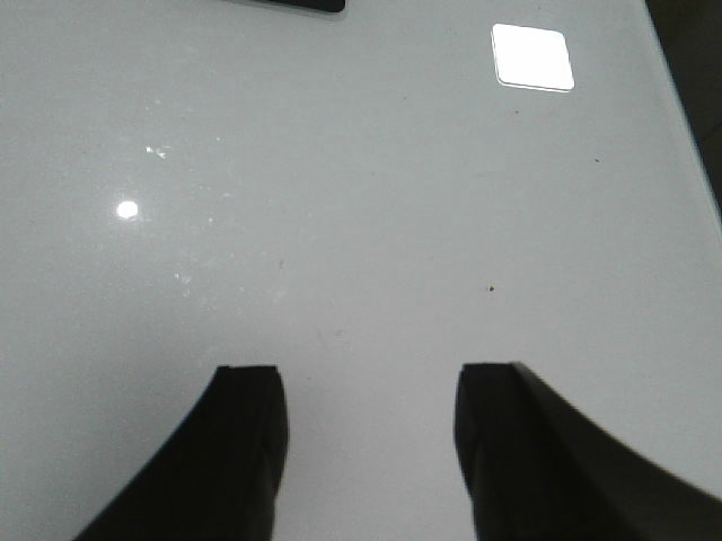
<question>Looking at this photo, what's the depth of the spot at (571, 121)?
A: 97.7 centimeters B: 48.3 centimeters</question>
<answer>B</answer>
<question>Determine the distance from the spot at (139, 428) to the spot at (459, 482).
A: 3.5 centimeters B: 18.9 centimeters C: 6.2 centimeters D: 10.8 centimeters</question>
<answer>B</answer>
<question>In this image, which is closer: the spot at (139, 428) or the spot at (480, 336)?
A: the spot at (139, 428) B: the spot at (480, 336)</question>
<answer>A</answer>
<question>camera to the spot at (389, 186) distance pls
A: 42.3 centimeters B: 23.3 centimeters</question>
<answer>A</answer>
<question>The spot at (460, 480) closer than 10 centimeters to the lens?
A: No B: Yes</question>
<answer>A</answer>
<question>I want to know how far the spot at (352, 329) is from the camera.
A: 21.3 centimeters B: 36.6 centimeters</question>
<answer>B</answer>
